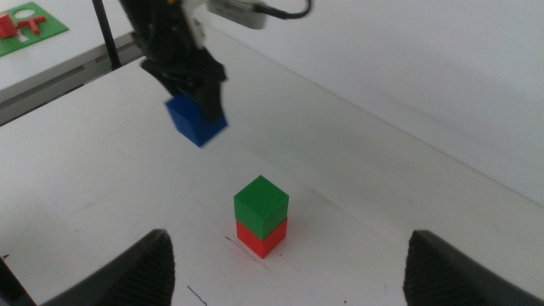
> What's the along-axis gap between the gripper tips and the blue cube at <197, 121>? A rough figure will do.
31 centimeters along the approach axis.
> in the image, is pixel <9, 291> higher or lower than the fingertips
Pixel <9, 291> is lower in the image.
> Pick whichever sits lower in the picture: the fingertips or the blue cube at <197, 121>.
In the picture, the fingertips appear lower than the blue cube at <197, 121>.
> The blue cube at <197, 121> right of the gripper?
nope
